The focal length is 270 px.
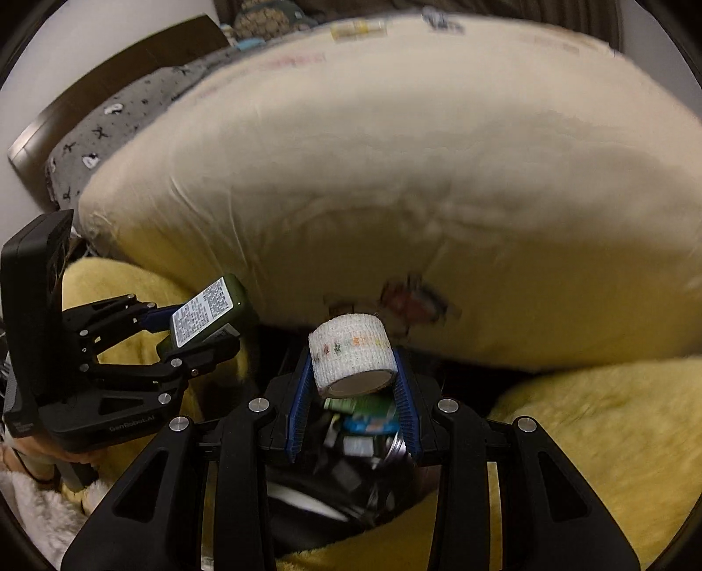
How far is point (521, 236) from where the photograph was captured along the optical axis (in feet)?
0.353

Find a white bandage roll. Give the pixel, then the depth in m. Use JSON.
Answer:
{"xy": [351, 354], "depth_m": 0.099}

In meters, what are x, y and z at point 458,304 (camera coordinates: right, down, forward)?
(0.070, 0.010, 0.166)

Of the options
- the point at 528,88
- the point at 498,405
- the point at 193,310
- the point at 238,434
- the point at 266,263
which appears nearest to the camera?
the point at 238,434

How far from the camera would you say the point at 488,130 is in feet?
0.306

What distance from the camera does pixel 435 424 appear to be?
0.072 m

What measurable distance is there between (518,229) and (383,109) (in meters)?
0.086

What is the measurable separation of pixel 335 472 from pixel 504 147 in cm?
49.0

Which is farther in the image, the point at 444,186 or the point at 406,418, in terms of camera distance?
the point at 444,186

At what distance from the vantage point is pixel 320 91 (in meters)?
0.126

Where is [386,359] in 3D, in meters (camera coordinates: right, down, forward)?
(0.014, 0.027, 0.101)

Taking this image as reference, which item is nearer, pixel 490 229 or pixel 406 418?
pixel 406 418

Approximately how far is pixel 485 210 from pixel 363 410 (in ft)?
1.348

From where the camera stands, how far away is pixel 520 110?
0.279ft

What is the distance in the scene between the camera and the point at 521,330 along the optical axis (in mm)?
162

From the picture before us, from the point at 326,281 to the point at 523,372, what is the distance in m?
0.235

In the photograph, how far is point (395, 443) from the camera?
0.392 metres

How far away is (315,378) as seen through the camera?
11.0 centimetres
